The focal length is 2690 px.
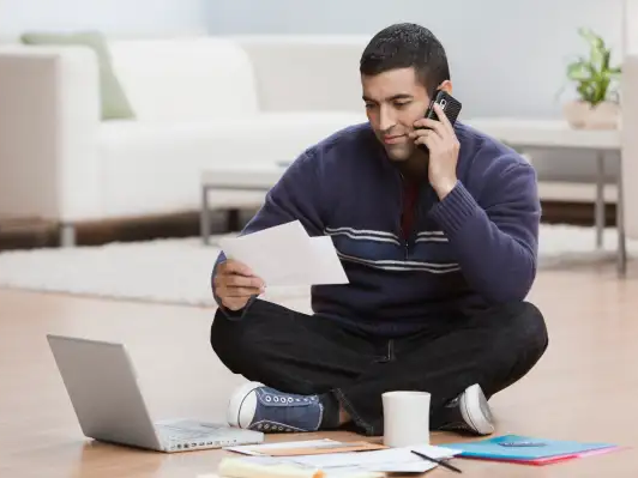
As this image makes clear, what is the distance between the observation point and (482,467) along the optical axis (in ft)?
13.5

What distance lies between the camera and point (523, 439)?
4417 mm

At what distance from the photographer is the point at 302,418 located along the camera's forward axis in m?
4.63

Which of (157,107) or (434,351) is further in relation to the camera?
(157,107)

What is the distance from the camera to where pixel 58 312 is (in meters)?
7.29

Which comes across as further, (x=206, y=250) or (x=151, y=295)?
(x=206, y=250)

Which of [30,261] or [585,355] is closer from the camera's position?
[585,355]

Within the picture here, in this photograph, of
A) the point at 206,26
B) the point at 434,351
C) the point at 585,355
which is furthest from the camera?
the point at 206,26

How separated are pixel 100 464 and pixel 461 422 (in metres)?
0.67

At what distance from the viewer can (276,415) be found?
4.61m

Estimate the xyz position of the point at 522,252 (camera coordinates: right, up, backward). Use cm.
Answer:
(34, -2, -451)

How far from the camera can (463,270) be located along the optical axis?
448 cm

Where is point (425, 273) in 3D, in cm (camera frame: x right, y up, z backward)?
(19, -6, -469)

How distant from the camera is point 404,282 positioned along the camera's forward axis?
185 inches

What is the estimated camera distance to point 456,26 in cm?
1272

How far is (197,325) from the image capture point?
687 cm

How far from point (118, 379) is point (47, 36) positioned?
6329mm

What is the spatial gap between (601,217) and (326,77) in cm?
269

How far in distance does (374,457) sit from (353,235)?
2.24 feet

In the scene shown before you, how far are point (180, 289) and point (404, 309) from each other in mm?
3221

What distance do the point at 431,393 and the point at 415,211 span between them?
33cm

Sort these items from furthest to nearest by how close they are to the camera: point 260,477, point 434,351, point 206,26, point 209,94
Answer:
point 206,26, point 209,94, point 434,351, point 260,477

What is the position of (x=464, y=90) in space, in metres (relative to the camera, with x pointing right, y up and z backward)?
(0.69, 0.70, -12.70)
